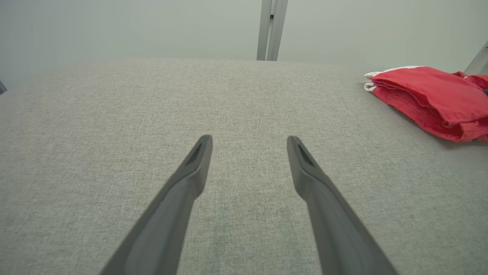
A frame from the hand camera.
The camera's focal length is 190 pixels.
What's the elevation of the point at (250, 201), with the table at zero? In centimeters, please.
0.0 cm
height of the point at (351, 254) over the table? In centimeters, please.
9.1 cm
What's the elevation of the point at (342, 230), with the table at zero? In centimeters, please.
8.9 cm
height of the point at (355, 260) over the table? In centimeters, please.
9.1 cm
